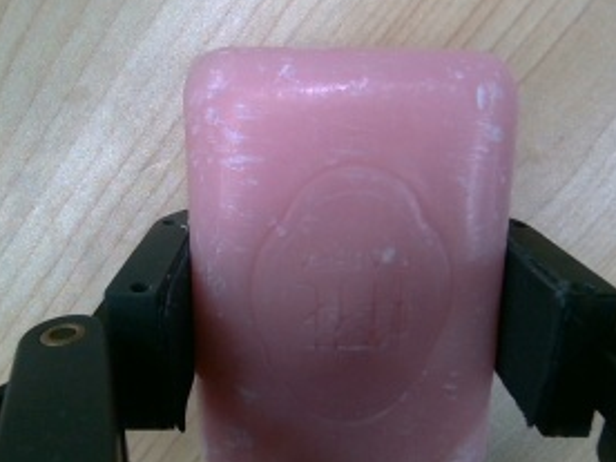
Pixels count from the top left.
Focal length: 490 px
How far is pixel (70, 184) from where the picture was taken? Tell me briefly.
Approximately 10.0 cm.

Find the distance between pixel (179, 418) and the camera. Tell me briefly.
Roughly 7.0 cm from the viewpoint.

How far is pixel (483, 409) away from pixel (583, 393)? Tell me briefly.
1.6 cm or so.

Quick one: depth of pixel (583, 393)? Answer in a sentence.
That's 6.7 cm.

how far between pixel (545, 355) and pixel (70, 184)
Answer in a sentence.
I'd say 9.3 cm.

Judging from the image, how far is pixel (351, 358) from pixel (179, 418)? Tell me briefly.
~2.7 cm

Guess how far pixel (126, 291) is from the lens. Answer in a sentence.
It's 6.5 cm away.

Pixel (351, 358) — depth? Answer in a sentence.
I'd estimate 7.0 cm.

